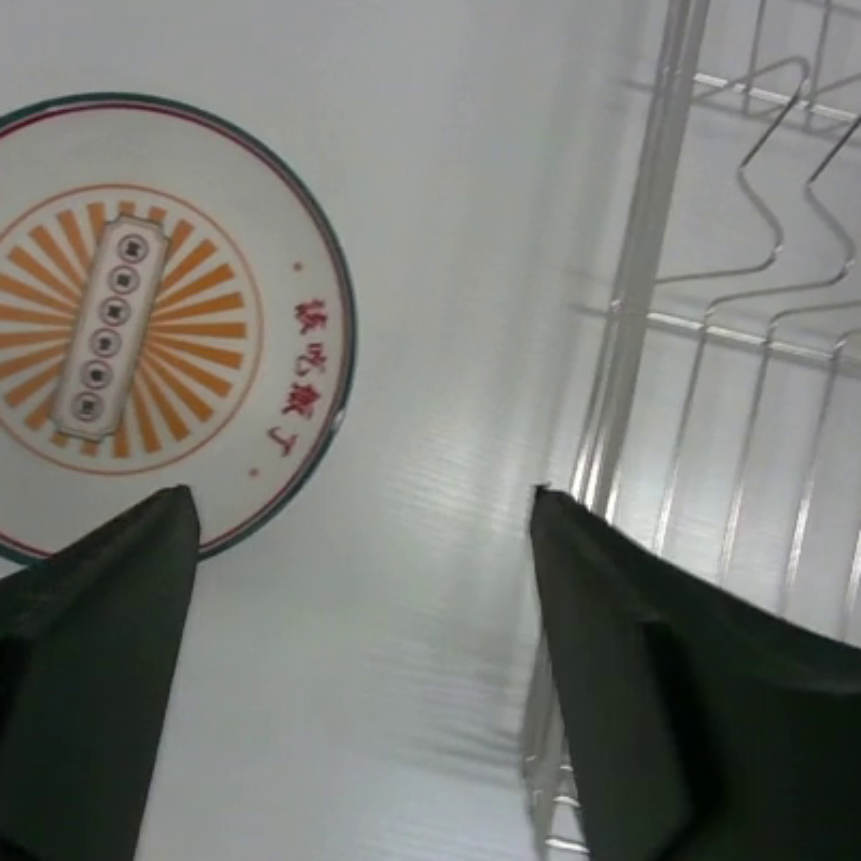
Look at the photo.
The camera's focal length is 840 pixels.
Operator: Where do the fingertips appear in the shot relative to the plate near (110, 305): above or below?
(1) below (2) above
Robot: (1) below
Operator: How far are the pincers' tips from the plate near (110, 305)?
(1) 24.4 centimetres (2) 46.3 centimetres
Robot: (1) 24.4 centimetres
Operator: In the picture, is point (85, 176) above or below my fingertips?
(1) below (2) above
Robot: (2) above
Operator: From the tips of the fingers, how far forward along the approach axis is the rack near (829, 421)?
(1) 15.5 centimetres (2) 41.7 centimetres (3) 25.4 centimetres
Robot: (1) 15.5 centimetres
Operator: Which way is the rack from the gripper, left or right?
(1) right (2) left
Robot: (1) right
